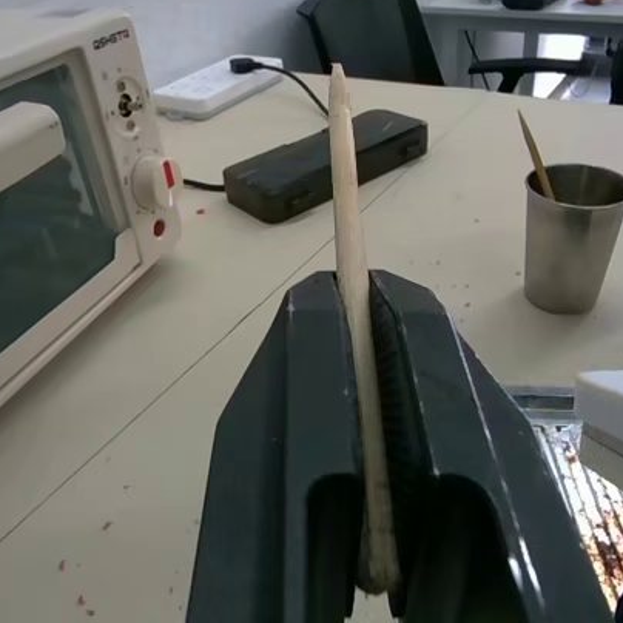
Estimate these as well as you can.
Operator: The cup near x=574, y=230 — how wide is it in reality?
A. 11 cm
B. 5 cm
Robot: B
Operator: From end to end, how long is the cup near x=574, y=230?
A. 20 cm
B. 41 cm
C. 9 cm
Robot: C
